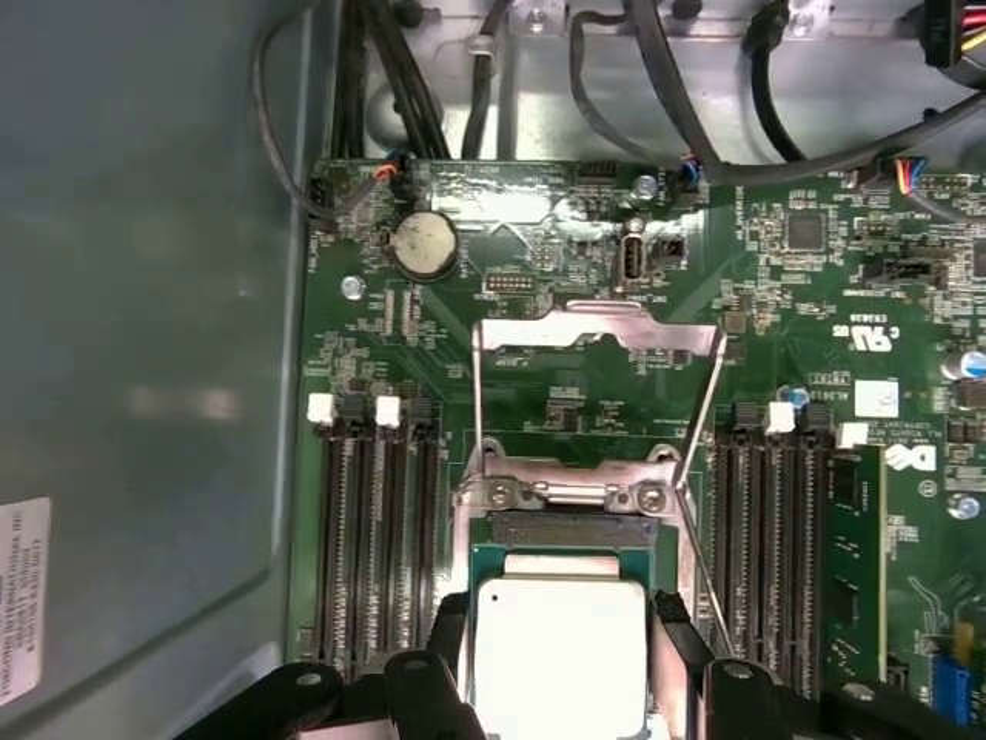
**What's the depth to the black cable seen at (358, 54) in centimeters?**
Estimated at 21.9 cm.

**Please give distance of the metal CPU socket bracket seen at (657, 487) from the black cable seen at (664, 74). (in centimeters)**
The distance is about 11.4 cm.

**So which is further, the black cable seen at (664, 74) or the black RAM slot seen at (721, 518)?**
It's the black RAM slot.

